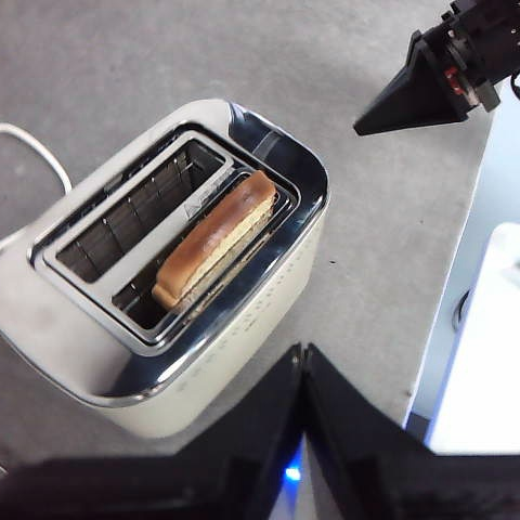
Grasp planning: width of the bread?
About 3.5 centimeters across.
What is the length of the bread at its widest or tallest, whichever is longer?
About 11.3 centimeters.
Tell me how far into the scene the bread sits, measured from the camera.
About 33.0 centimeters from the camera.
